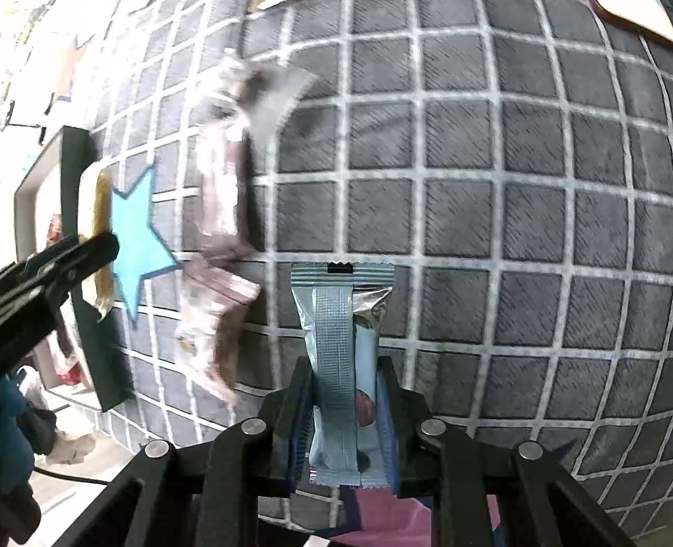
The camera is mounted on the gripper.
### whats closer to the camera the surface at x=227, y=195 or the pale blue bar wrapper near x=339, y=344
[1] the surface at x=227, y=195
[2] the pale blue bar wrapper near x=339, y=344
2

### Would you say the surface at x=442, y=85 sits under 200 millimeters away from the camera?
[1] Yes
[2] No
1

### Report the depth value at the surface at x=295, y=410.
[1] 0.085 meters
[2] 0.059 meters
1

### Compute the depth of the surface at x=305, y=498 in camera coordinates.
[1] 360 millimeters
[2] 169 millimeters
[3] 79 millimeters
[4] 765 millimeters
2

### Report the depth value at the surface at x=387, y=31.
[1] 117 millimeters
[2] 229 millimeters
1

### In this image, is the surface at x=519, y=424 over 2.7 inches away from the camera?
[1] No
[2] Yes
2

